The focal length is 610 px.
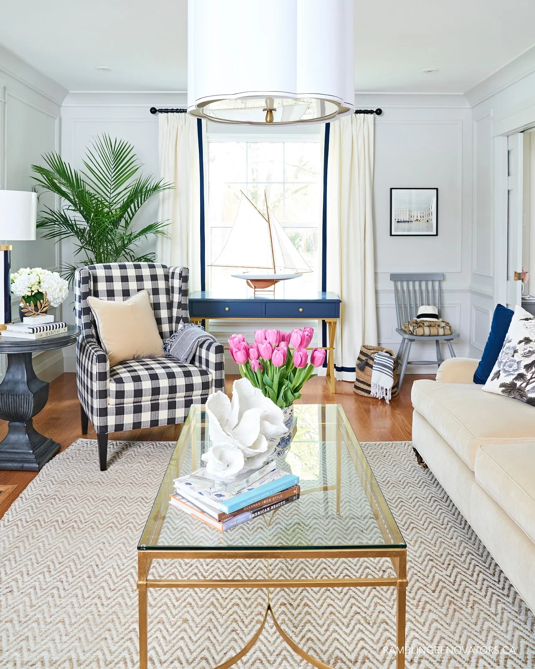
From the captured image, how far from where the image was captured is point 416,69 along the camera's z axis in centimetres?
445

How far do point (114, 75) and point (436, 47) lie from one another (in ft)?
7.75

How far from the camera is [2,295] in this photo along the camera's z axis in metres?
3.25

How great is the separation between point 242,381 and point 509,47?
10.6 feet

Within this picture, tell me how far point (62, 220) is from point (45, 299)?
1676mm

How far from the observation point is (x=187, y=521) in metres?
1.67

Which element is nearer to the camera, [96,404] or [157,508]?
[157,508]

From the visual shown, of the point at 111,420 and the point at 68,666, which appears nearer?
the point at 68,666

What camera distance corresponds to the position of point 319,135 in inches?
210

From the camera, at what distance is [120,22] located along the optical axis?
11.5 feet

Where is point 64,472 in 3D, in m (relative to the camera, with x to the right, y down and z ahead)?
(-1.03, 0.70, 3.11)

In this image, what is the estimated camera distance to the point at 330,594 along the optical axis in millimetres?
2053

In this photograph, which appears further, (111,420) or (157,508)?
(111,420)

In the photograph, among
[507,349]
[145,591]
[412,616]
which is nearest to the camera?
[145,591]

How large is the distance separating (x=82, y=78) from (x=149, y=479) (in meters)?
3.29

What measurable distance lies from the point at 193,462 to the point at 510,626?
111 cm

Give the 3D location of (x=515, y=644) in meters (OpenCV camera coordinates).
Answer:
(0.72, 0.90, 1.79)

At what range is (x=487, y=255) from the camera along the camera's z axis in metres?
5.01

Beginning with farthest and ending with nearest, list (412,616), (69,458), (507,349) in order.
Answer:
(69,458), (507,349), (412,616)

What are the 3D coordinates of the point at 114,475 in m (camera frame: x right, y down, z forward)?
(-0.77, 0.71, 3.08)

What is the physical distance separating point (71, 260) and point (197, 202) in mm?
1233

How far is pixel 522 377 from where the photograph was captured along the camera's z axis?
8.82ft

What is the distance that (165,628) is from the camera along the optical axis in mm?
1873
